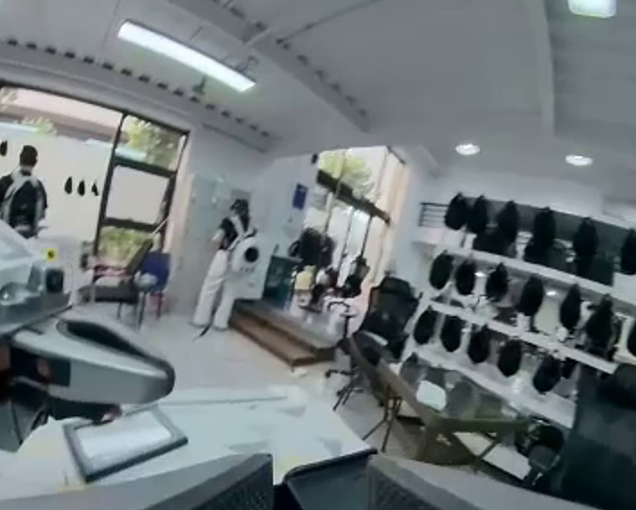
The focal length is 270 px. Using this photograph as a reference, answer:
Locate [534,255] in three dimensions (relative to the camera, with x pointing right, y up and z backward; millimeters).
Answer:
(1425, 66, -1562)

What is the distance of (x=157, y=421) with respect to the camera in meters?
0.322

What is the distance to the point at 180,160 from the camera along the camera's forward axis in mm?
3923

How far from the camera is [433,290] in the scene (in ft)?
6.101

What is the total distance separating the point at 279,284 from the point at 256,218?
4.448 ft

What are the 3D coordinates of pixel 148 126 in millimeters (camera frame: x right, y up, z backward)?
(-2378, 1952, -3578)

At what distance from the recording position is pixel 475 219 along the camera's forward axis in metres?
1.766

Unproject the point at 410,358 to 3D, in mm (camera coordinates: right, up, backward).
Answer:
(680, -726, -1814)

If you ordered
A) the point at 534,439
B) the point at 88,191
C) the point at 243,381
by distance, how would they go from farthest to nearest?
the point at 88,191
the point at 243,381
the point at 534,439

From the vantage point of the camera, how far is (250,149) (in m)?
4.539

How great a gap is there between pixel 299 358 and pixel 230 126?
3.529m

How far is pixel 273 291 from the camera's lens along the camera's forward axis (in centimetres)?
489.3

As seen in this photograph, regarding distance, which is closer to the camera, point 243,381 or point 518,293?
point 518,293

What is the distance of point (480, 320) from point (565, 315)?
20.56 inches

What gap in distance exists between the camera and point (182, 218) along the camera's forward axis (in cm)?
348.1

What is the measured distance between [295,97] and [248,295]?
288.6cm

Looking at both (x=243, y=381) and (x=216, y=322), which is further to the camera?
(x=216, y=322)

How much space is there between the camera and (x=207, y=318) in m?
3.344

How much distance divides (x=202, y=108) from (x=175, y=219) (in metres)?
1.635

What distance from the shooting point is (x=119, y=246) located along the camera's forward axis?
3547 millimetres

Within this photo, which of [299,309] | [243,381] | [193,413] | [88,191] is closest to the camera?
[193,413]

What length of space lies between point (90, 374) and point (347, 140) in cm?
376.7

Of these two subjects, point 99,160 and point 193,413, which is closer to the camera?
point 193,413
